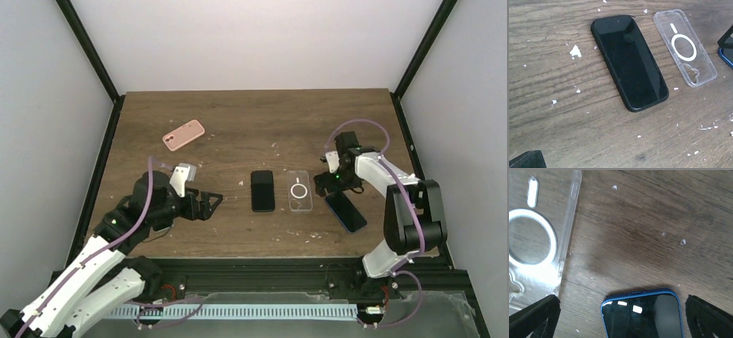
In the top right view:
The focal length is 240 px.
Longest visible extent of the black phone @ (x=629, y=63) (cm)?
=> Approximately 15.4 cm.
